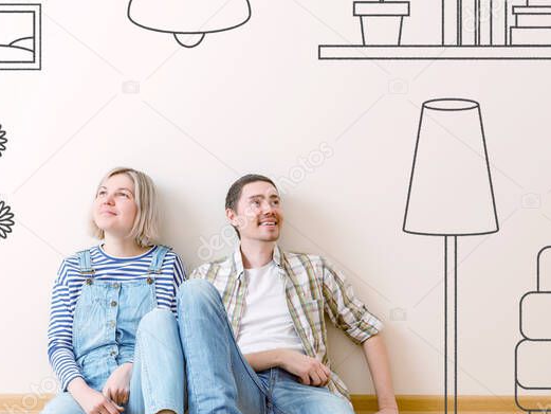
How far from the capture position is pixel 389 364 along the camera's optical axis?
227 cm

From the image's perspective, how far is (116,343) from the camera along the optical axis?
1968mm

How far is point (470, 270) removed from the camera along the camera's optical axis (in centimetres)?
231

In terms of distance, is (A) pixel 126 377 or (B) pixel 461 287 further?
(B) pixel 461 287

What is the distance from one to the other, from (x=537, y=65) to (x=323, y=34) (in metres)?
0.61

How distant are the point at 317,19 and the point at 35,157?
896 mm

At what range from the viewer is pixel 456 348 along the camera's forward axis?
7.52 feet

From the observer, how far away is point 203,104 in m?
2.26

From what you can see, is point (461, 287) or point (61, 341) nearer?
point (61, 341)

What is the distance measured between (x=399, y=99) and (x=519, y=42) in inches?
14.7

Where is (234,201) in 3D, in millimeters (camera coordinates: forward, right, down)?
(2152, -114, -14)

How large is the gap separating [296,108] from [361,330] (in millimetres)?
654

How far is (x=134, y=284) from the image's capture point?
2051 mm

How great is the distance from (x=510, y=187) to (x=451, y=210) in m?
0.19

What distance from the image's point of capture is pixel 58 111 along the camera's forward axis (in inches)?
87.8

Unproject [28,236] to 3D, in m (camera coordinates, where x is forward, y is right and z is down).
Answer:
(2.22, -0.71, 0.08)

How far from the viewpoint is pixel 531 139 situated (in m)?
2.33

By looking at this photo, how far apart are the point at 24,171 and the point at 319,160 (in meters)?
0.85

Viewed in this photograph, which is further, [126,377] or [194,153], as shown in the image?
[194,153]

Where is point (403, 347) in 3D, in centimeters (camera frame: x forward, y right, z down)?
(229, 37, 41)

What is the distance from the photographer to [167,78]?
2.26 meters
